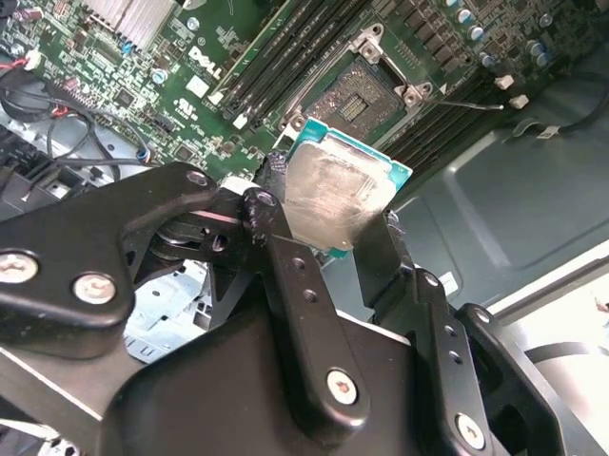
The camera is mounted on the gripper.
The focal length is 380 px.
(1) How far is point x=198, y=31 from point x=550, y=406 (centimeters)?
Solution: 27.6 cm
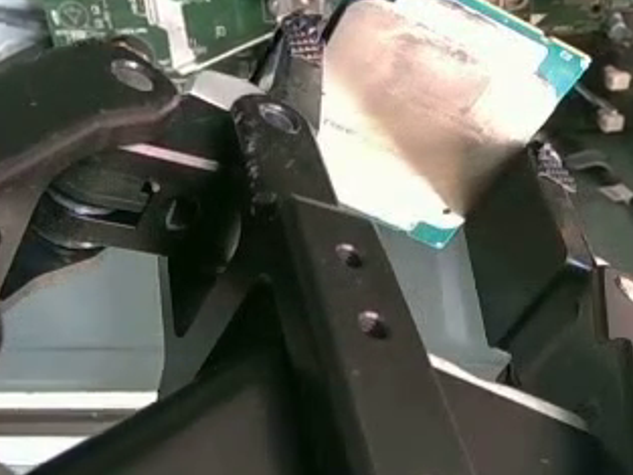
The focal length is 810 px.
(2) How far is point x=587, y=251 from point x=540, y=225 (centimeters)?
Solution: 1.0 cm
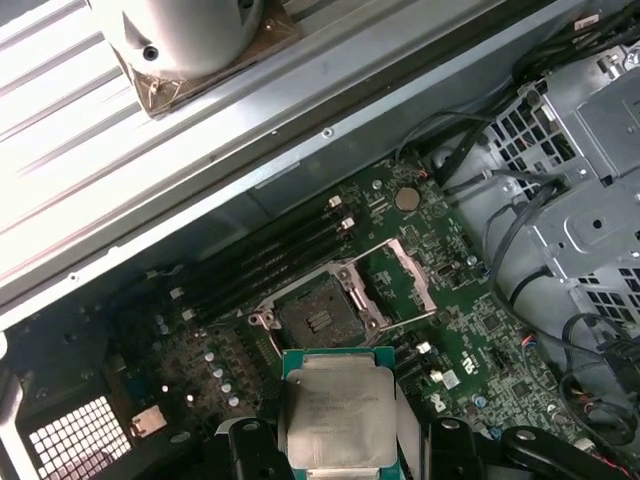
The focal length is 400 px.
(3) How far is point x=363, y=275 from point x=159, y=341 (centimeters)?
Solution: 17.9 cm
